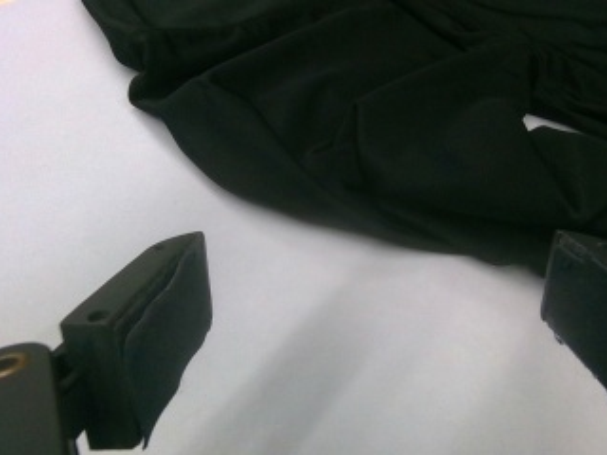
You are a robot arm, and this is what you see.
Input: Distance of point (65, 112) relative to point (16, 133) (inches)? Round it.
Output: Somewhere around 1 inch.
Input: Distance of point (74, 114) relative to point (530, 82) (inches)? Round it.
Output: Somewhere around 10 inches.
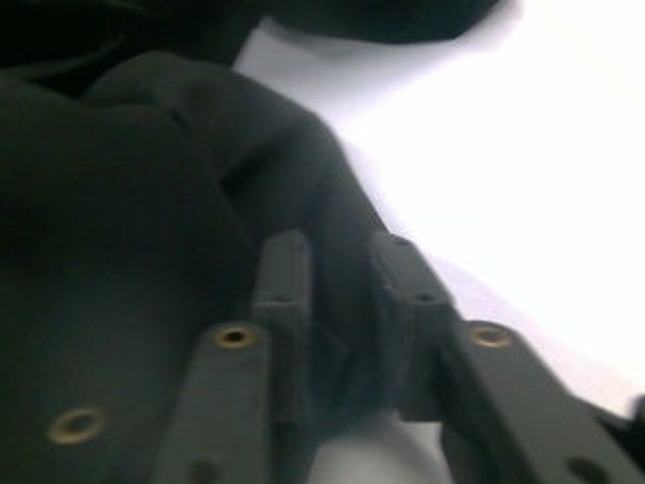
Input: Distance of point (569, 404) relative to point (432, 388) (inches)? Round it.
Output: Somewhere around 1 inch.
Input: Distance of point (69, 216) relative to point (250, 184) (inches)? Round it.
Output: Somewhere around 2 inches.
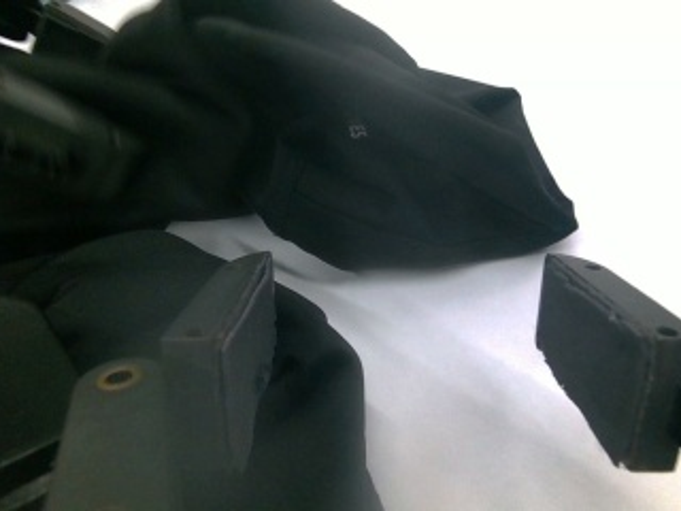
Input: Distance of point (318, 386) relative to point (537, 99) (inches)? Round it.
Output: Somewhere around 6 inches.
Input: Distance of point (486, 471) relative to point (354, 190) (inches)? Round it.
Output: Somewhere around 3 inches.
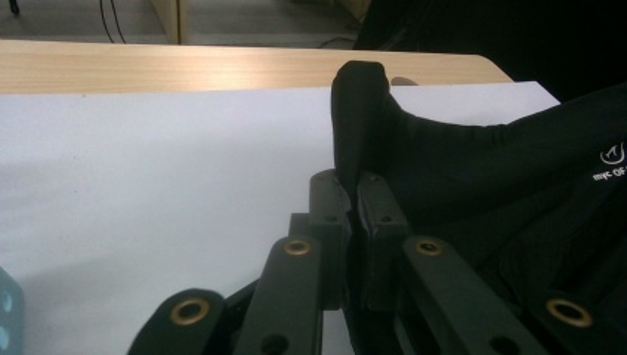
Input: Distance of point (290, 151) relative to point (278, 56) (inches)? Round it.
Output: Somewhere around 7 inches.
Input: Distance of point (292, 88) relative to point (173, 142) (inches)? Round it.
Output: Somewhere around 6 inches.
